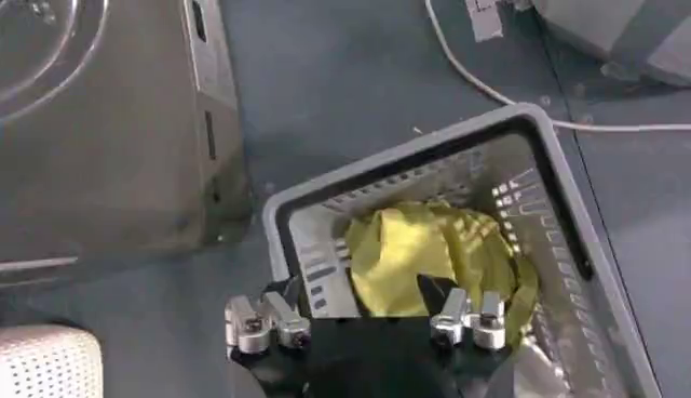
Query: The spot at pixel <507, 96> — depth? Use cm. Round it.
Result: 48 cm
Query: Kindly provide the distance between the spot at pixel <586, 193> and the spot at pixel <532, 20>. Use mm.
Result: 245 mm
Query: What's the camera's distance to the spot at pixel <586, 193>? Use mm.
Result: 454 mm
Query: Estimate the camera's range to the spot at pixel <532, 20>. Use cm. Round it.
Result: 48 cm
